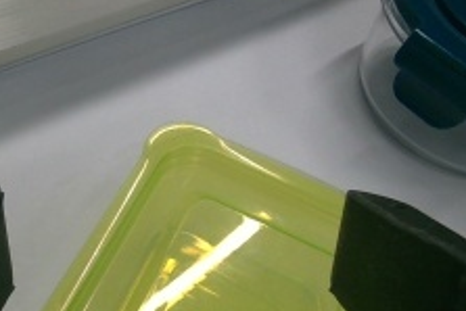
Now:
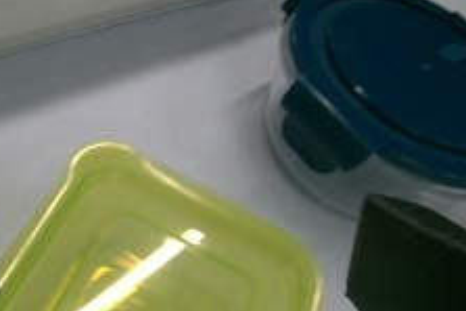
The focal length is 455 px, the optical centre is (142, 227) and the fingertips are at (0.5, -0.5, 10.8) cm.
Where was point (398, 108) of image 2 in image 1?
out of view
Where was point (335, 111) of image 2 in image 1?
[458, 59]
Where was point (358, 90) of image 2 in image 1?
out of view
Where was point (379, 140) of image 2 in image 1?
out of view
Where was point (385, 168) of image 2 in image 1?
out of view
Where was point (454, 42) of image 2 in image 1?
out of view
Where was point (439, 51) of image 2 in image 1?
out of view
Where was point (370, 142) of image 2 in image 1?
out of view
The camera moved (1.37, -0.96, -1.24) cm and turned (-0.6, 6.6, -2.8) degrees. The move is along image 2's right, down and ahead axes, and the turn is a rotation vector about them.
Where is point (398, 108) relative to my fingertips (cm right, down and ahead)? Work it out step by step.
Same point in image 1: out of view, so can't triangulate
Depth by eye ≈ 21.3 cm
Right of the camera ≈ 12.1 cm
Down from the camera ≈ -5.7 cm
Offset = (right, down, depth) - fingertips = (12.1, -5.7, 21.3) - (0.5, -0.5, 10.8) = (11.6, -5.2, 10.5) cm
Is that point where the fingertips would close? no
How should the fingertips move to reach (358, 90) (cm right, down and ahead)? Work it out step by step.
Same point in image 1: out of view, so can't triangulate
Depth by eye ≈ 21.4 cm
Right of the camera = (x - centre x) * depth / focal length = (358 - 142) * 21.4 / 455 = 10.2 cm
Down from the camera = (y - centre y) * depth / focal length = (90 - 227) * 21.4 / 455 = -6.4 cm
Offset = (right, down, depth) - fingertips = (10.2, -6.4, 21.4) - (0.5, -0.5, 10.8) = (9.7, -5.9, 10.6) cm
Is that point where the fingertips would close? no
